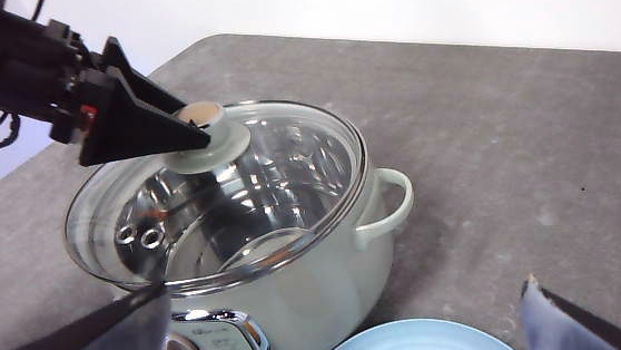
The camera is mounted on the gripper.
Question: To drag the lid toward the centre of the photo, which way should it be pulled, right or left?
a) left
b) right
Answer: b

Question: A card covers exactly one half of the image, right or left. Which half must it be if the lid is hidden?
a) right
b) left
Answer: b

